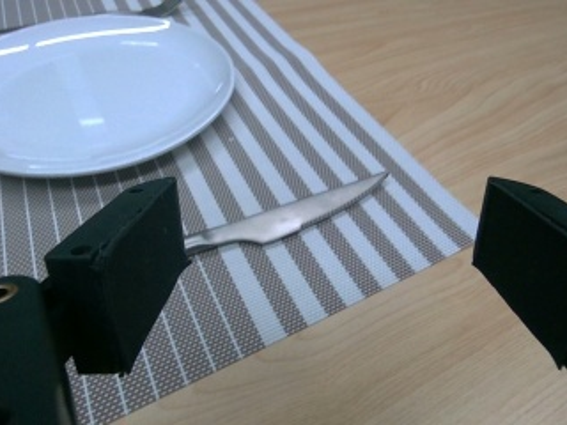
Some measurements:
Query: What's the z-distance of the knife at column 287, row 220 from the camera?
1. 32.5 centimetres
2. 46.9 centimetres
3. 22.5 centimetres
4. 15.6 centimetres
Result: 3. 22.5 centimetres
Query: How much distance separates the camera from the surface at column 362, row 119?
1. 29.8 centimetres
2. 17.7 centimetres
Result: 1. 29.8 centimetres
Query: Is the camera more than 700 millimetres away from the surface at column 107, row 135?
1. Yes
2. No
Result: 2. No
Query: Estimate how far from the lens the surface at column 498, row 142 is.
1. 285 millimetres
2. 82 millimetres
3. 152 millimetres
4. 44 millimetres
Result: 1. 285 millimetres
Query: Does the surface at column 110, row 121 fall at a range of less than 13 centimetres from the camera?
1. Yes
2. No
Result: 2. No
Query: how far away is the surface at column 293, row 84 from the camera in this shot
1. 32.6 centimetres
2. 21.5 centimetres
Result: 1. 32.6 centimetres
